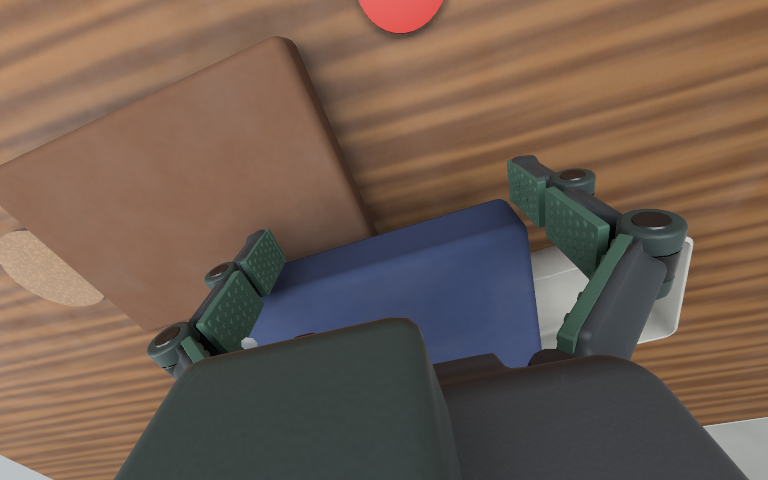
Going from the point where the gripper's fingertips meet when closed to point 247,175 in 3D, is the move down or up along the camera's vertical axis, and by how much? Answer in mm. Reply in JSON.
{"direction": "up", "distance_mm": 25}

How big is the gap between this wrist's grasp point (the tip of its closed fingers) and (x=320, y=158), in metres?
0.052

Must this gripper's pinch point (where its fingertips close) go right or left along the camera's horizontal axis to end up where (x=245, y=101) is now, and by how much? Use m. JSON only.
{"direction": "left", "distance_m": 0.076}

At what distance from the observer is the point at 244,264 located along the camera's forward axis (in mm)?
148

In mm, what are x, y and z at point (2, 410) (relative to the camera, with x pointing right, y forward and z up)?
(-476, 368, -213)

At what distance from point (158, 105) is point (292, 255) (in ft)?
0.374

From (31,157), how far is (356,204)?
0.633ft

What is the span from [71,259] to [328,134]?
210 mm

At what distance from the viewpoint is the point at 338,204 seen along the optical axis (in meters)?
0.192

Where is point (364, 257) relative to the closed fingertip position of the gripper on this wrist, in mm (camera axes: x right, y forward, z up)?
(-13, 7, -26)

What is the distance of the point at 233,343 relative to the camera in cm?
12.6

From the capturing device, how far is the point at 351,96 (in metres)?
0.186

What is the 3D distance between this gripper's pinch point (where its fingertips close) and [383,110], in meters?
0.071

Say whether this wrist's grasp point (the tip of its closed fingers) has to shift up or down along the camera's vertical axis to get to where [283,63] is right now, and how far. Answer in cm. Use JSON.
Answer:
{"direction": "up", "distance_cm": 7.5}

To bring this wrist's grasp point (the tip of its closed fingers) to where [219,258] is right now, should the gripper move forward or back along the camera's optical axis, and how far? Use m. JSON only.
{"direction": "forward", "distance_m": 0.042}

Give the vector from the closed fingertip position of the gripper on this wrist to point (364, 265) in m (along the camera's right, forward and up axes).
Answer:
(-0.013, 0.000, -0.030)

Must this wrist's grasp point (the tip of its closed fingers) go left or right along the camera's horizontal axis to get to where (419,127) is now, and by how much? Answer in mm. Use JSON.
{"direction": "right", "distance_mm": 22}

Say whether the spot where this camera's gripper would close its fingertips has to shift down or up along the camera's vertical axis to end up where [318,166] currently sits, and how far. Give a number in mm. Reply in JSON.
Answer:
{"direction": "up", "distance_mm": 29}

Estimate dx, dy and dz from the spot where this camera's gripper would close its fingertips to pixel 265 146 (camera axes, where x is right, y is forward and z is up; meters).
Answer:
(-0.071, 0.000, 0.040)

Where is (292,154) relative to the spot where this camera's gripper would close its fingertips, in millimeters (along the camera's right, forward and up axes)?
(-56, 3, 36)
